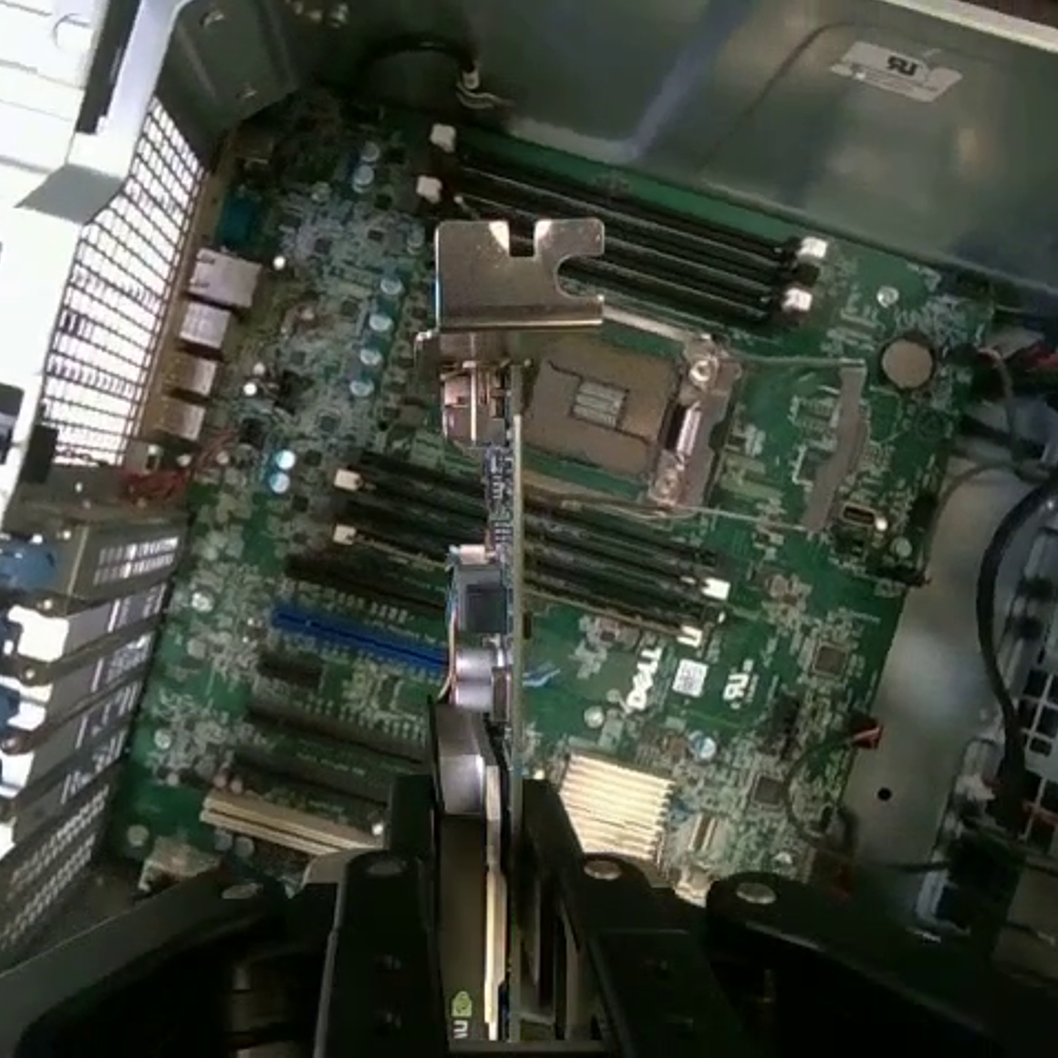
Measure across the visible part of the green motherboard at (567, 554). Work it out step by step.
True size: about 28.8 cm
Edge pixels: (192, 469), (895, 630)
Apparent size = sqrt((895 - 192)^2 + (630 - 469)^2) = 721 px
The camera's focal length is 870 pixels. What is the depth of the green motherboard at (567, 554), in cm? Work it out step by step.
Distance from the camera = focal length * true size / apparent size = 870 * 28.8 / 721 = 34.8 cm
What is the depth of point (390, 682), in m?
0.351
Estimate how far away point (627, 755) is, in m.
0.350
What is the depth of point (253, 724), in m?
0.351
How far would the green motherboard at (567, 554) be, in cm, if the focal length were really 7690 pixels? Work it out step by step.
Distance from the camera = focal length * true size / apparent size = 7690 * 28.8 / 721 = 307.2 cm
